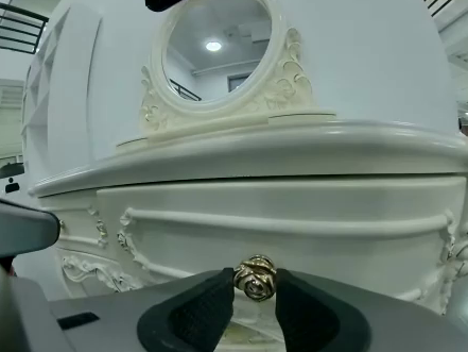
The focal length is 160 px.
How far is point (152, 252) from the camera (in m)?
0.13
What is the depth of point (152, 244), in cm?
12.6
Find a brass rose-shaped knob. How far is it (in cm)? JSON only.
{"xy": [256, 279], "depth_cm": 8.0}
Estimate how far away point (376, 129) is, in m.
0.07
